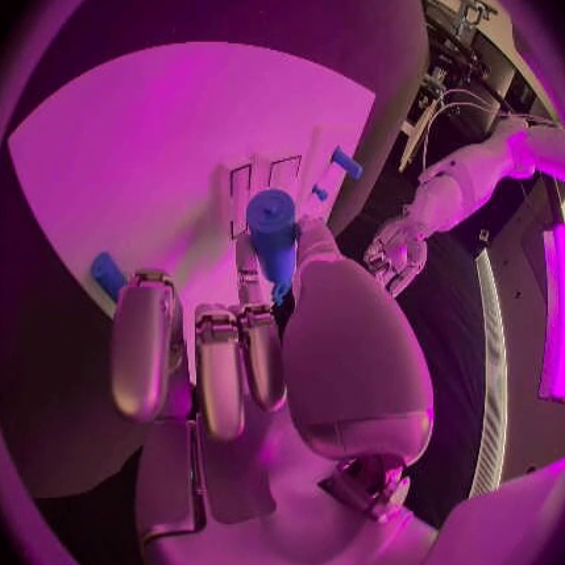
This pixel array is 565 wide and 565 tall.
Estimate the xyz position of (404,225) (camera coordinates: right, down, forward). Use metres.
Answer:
(0.257, -0.097, 0.313)

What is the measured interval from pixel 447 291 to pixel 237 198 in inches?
71.92

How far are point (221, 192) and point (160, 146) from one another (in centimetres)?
6.0

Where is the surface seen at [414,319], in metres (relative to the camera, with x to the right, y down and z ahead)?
(0.852, 0.190, 0.950)

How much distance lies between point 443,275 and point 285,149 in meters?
1.821

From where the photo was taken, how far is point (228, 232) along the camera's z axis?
0.167 m

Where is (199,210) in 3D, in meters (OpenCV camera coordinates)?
(-0.065, -0.045, 0.126)

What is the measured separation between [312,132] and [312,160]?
3.2cm

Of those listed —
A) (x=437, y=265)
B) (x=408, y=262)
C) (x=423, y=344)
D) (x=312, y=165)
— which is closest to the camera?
(x=312, y=165)

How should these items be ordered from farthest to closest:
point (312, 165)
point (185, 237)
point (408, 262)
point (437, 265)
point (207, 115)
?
point (437, 265), point (408, 262), point (312, 165), point (185, 237), point (207, 115)

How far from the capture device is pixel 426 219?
0.282 metres

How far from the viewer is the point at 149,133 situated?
0.067 metres

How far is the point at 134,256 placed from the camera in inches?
3.90

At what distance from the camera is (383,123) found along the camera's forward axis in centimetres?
31.7

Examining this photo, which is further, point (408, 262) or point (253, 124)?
point (408, 262)

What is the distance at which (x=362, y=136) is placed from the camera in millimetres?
271

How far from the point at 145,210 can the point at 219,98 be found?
0.073 m

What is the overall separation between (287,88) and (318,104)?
1.99 inches

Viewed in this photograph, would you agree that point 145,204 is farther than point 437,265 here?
No

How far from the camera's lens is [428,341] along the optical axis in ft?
3.008

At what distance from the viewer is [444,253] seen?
1382 millimetres

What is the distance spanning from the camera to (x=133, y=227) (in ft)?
0.291
